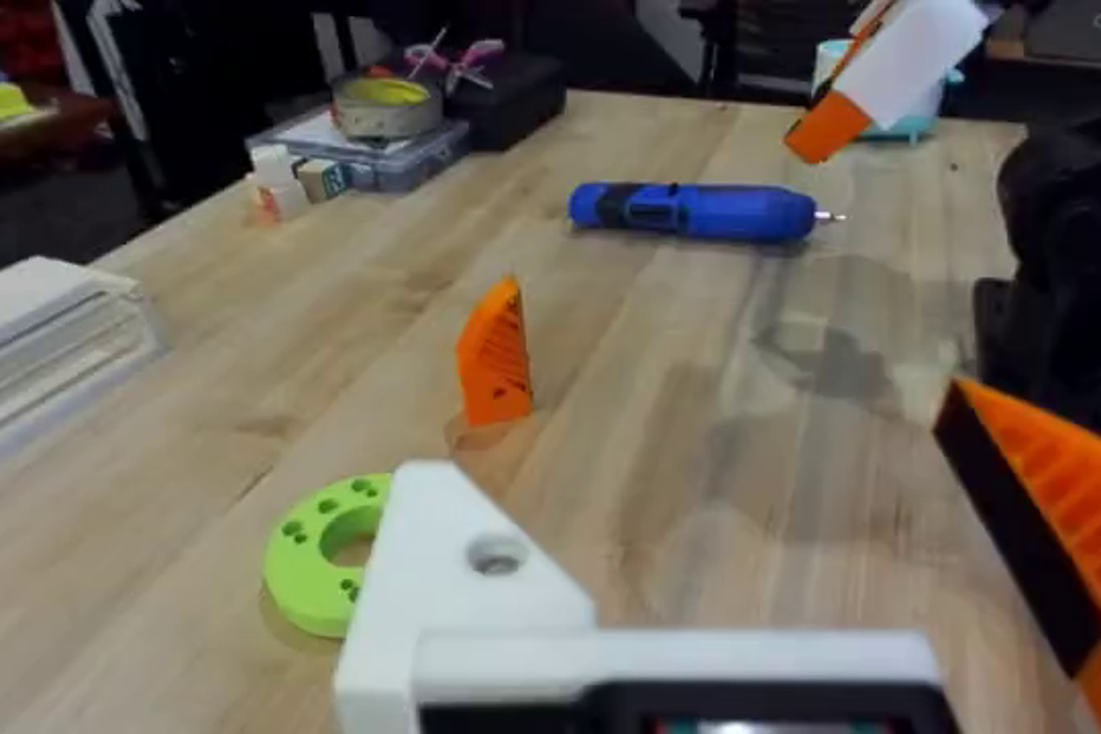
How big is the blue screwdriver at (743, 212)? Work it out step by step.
Physical size ≈ 23.8 cm
Endpoints: (569, 209), (840, 215)
Size in pixels = √((840 - 569)² + (215 - 209)²) = 271 px
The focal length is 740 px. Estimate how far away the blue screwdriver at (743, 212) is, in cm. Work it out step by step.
Depth = focal length · physical size / size in pixels = 740 · 23.8 / 271 = 65.0 cm
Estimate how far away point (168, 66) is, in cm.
226.2
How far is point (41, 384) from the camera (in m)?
0.464
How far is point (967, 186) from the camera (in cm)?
69.8
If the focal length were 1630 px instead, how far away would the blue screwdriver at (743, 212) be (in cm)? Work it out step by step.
Depth = focal length · physical size / size in pixels = 1630 · 23.8 / 271 = 143.2 cm
